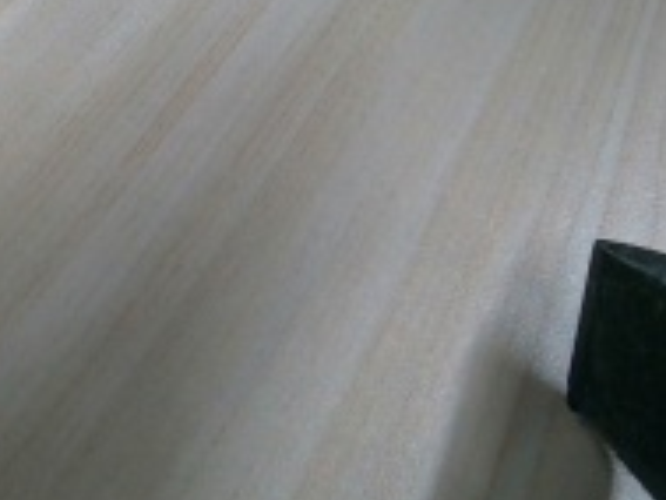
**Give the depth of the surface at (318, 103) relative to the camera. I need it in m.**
approx. 0.130m

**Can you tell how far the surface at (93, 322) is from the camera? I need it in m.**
approx. 0.108m

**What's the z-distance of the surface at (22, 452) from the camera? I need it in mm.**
approx. 98mm

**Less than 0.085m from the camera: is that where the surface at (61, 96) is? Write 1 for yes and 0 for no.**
0

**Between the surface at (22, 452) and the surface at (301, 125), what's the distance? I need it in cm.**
approx. 6.7cm

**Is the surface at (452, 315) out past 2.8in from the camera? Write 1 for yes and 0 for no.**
1

